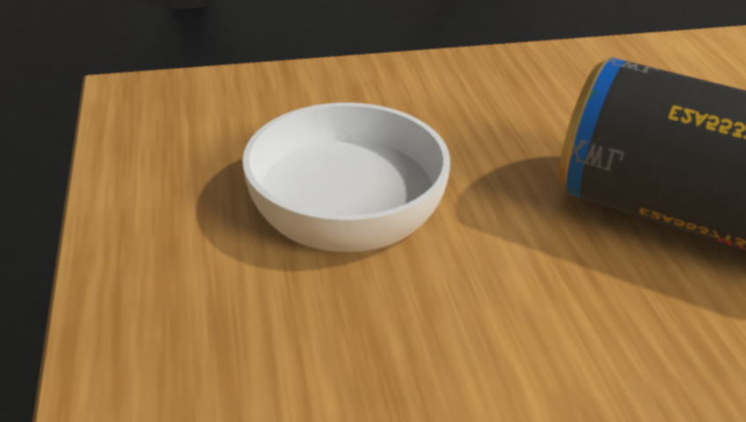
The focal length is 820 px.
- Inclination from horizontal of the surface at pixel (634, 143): 61°
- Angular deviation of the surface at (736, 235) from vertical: 24°
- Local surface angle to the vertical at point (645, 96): 66°
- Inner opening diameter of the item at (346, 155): 0.089 meters
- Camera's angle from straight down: 52°
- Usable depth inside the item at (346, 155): 0.018 meters
